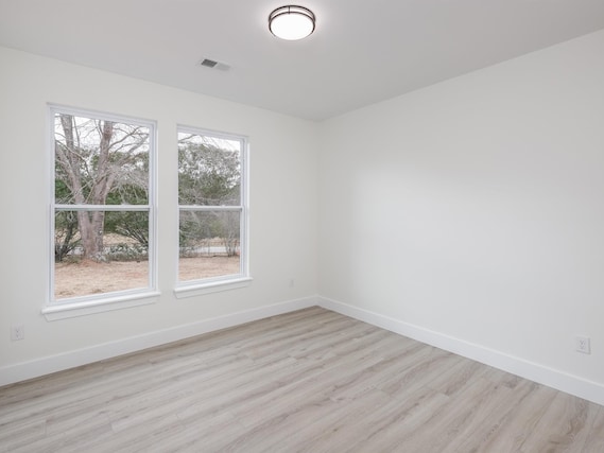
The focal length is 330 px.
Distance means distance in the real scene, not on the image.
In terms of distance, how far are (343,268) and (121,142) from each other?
296cm

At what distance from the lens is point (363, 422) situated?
84.7 inches

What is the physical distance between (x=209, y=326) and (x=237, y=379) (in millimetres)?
1126

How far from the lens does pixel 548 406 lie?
2350 millimetres

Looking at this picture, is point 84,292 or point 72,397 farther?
point 84,292

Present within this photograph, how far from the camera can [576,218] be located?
2.50 m

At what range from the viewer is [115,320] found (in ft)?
10.0

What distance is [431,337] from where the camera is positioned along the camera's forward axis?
3.39 meters

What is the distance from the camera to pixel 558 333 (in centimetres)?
259

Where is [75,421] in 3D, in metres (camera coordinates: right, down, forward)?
(-1.47, 1.27, 2.10)

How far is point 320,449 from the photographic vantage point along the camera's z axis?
1902 mm

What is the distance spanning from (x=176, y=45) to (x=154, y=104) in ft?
2.92

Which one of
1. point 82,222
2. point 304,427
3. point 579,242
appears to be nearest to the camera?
point 304,427

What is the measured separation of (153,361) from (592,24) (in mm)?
4302

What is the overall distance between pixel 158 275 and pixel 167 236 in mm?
409

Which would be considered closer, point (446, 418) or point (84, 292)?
point (446, 418)

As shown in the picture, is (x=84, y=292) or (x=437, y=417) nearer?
(x=437, y=417)

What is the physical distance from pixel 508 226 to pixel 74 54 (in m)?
3.89

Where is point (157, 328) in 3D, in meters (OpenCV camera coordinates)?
(-1.47, 1.04, 3.32)

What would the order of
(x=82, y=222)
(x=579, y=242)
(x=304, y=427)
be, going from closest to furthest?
(x=304, y=427), (x=579, y=242), (x=82, y=222)

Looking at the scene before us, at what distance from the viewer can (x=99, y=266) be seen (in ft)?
10.1

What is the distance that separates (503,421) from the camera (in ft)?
7.17

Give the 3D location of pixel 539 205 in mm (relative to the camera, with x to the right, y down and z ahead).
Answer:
(1911, -170, 2676)
